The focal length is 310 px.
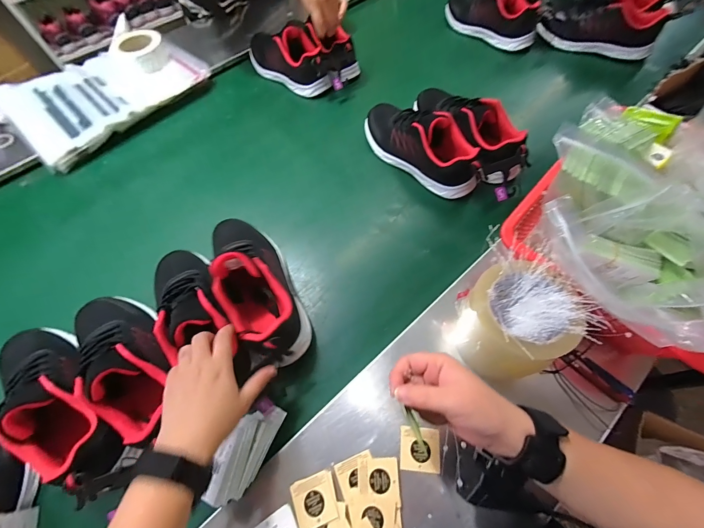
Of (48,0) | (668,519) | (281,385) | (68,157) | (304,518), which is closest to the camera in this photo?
(668,519)

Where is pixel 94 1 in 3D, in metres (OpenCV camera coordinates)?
(-1.138, -1.159, 1.359)

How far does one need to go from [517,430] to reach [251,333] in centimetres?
29.4

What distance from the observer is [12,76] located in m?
1.351

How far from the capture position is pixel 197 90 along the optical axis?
73.8cm

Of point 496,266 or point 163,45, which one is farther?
point 163,45

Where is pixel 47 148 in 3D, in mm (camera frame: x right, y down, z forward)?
(-607, -230, 615)

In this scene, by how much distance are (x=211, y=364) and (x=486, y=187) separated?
0.514m

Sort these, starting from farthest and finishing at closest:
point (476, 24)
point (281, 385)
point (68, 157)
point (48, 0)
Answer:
point (48, 0) → point (476, 24) → point (68, 157) → point (281, 385)

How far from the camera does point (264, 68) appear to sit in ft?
2.378

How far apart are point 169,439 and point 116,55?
876 millimetres

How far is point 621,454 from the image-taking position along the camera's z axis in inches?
10.64

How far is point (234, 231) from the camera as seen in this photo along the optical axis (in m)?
0.499

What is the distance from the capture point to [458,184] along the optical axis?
20.32 inches

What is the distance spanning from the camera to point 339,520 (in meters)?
0.326

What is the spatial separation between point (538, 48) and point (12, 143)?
3.971 feet

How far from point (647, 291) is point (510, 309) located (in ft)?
0.409

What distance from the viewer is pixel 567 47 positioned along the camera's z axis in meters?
0.707

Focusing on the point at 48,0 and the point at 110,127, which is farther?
the point at 48,0

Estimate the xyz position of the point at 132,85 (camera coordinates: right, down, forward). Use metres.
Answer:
(-0.501, -0.408, 0.703)

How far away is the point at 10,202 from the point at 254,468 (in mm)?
708

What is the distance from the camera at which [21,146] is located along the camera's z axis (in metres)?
0.675

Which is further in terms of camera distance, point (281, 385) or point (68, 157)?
point (68, 157)
